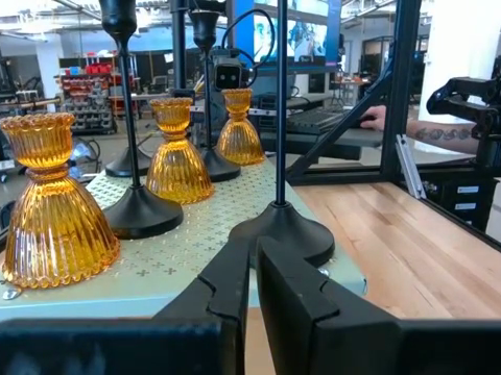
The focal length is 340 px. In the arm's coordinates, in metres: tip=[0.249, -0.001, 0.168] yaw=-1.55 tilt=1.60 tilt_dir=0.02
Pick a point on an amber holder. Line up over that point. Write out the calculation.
Amber holder: at (55, 203)
Where the gripper would land: below the picture
Error right in the picture ≈ -0.115 m
Error up in the picture ≈ 0.101 m
Picture right, in the arm's axes = (cos(yaw), sin(yaw)) = (cos(-1.55), sin(-1.55)) = (0.021, -1.000)
Picture up, in the arm's axes = (-sin(yaw), cos(yaw)) = (1.000, 0.021)
Move = error right × picture right + error up × picture up = -0.115 × (0.021, -1.000) + 0.101 × (1.000, 0.021) = (0.099, 0.117) m
Goal = tip + move = (0.249, -0.001) + (0.099, 0.117) = (0.348, 0.116) m
Length of the move = √(0.099² + 0.117²) = 0.153 m
Lined up already (within 0.02 m)? 0.153 ≥ 0.02, so no
